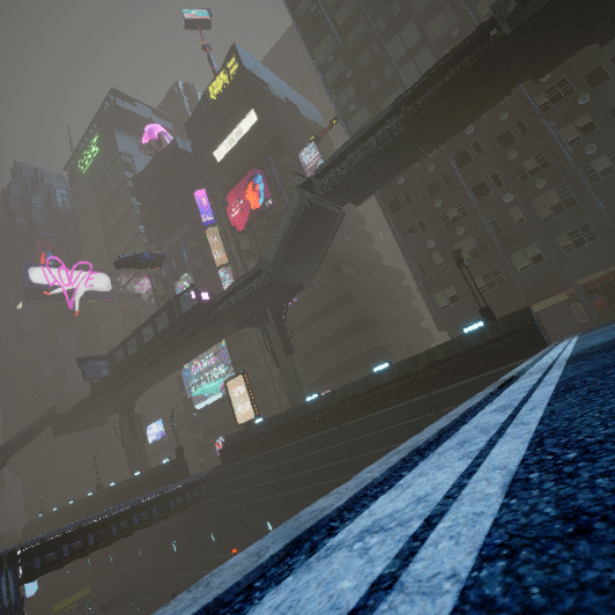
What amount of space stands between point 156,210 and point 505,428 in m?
59.0

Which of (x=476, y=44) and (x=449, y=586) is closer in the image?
(x=449, y=586)

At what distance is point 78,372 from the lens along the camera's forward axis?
7648cm

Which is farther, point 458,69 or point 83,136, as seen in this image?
point 83,136

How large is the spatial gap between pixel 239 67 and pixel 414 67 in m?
23.5

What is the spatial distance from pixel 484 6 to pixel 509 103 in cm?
728

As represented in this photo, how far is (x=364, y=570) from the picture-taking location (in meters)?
1.01

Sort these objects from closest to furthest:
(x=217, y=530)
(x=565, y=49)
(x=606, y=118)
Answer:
1. (x=565, y=49)
2. (x=606, y=118)
3. (x=217, y=530)

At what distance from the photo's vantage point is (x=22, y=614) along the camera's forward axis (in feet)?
61.4

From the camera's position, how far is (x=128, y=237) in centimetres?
6802

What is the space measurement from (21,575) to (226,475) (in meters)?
12.3

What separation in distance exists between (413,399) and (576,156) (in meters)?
19.0

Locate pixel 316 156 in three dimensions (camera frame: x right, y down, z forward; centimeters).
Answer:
(117, -1980, 4901)

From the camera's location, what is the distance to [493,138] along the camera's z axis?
2788cm

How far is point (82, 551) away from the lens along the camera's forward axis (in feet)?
71.5

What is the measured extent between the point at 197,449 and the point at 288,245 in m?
33.1

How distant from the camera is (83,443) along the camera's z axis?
74959 millimetres

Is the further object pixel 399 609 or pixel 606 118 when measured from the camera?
pixel 606 118

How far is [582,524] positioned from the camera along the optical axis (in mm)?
821

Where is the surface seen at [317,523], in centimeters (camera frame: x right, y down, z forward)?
(4, 96, 163)

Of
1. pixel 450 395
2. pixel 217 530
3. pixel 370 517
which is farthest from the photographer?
pixel 217 530

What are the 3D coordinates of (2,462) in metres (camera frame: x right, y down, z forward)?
(-32.50, 16.65, 39.97)

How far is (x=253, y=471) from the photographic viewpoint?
26495 mm
